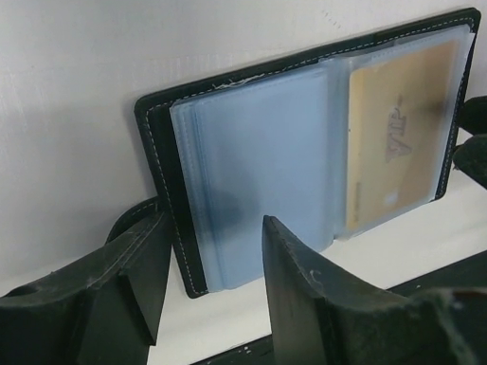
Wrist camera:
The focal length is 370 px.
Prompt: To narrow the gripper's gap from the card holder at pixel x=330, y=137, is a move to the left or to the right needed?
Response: right

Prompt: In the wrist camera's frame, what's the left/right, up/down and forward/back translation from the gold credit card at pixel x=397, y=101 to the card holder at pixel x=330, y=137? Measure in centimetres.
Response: 3.1 left, 1.7 down, 0.5 back

